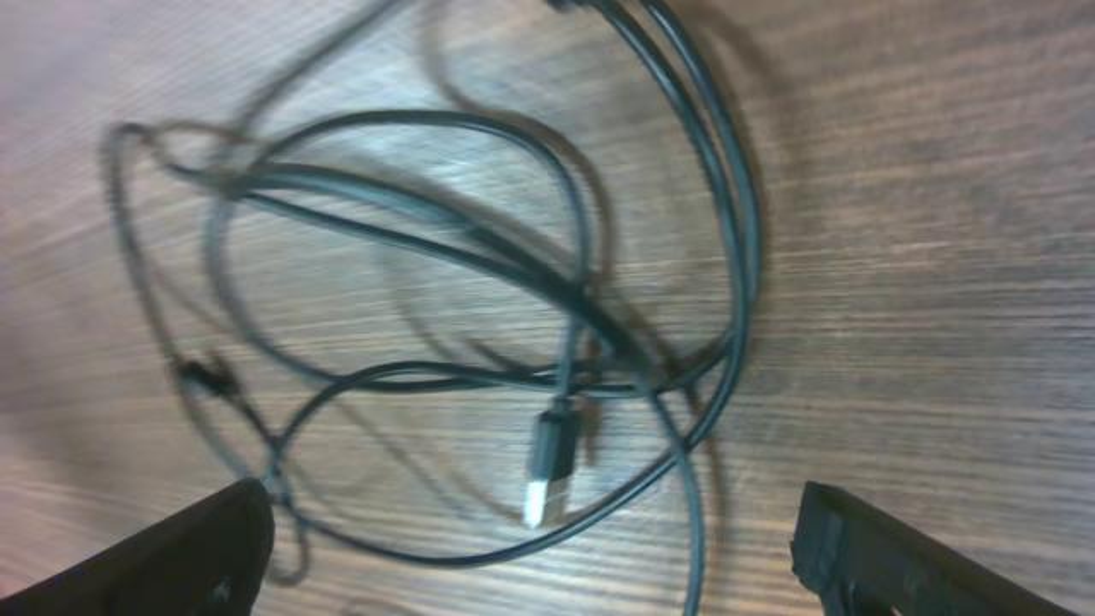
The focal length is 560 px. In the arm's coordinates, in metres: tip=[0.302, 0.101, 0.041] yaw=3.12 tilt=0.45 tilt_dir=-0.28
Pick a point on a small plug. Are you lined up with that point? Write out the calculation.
Small plug: at (556, 421)
Where the gripper would land: (626, 392)
Gap right in the picture ≈ -0.014 m
Gap up in the picture ≈ -0.007 m
Picture right, in the arm's axes = (cos(yaw), sin(yaw)) = (cos(3.12), sin(3.12)) = (-1.000, 0.022)
Picture up, in the arm's axes = (-sin(yaw), cos(yaw)) = (-0.022, -1.000)
Move = gap right × picture right + gap up × picture up = -0.014 × (-1.000, 0.022) + (-0.007) × (-0.022, -1.000) = (0.014, 0.007) m
Target = tip + move = (0.302, 0.101) + (0.014, 0.007) = (0.316, 0.108) m
Distance to move = √(0.014² + 0.007²) = 0.016 m
Lined up (within 0.02 m)? 0.016 < 0.02, so yes
